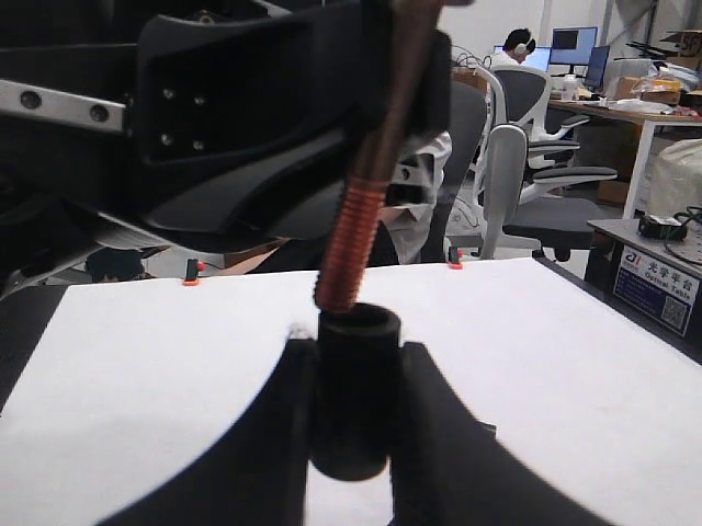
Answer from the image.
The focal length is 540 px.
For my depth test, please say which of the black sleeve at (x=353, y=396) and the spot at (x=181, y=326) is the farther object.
The spot at (x=181, y=326)
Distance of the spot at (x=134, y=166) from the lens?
114 mm
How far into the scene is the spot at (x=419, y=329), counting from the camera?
548 mm
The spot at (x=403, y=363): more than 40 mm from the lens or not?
Yes
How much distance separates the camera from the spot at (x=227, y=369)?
462 mm
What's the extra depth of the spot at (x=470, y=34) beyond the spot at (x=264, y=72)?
4250 mm
